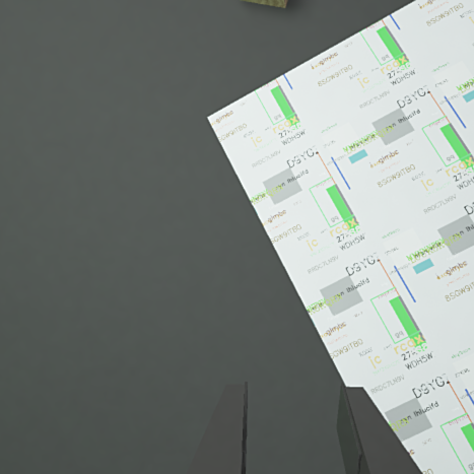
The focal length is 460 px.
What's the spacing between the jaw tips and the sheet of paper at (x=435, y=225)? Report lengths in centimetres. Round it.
It measures 15 centimetres.
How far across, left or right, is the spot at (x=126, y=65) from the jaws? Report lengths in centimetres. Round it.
9 centimetres to the left to line up with the spot at (x=126, y=65).
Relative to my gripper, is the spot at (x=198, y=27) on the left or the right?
The answer is left.
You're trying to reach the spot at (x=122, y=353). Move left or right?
From what I can see, left.
